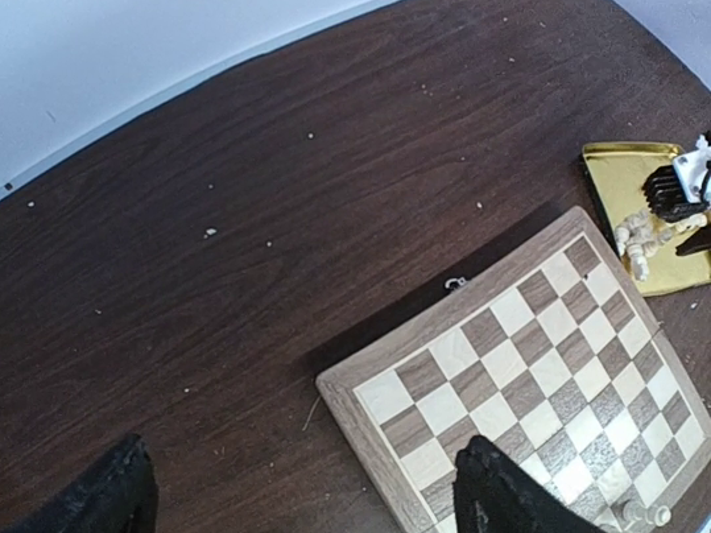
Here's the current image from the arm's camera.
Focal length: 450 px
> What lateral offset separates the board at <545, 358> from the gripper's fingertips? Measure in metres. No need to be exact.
0.19 metres to the right
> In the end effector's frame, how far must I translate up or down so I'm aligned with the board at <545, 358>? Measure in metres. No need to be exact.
0.13 metres down
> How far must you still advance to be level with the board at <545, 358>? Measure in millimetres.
179 millimetres
